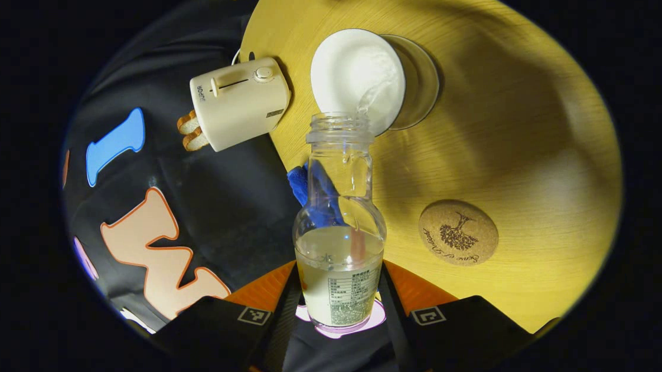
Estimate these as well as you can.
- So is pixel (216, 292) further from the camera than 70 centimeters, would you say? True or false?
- False
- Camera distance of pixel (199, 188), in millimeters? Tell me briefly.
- From the lens, pixel (199, 188) is about 378 millimeters away.
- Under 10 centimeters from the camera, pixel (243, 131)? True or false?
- False
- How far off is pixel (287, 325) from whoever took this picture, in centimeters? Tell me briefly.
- The camera is separated from pixel (287, 325) by 7.5 centimeters.
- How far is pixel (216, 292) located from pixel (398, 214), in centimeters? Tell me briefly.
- The actual distance between pixel (216, 292) and pixel (398, 214) is close to 48.5 centimeters.
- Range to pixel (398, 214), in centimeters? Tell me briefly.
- In camera coordinates, pixel (398, 214) has a depth of 21.6 centimeters.
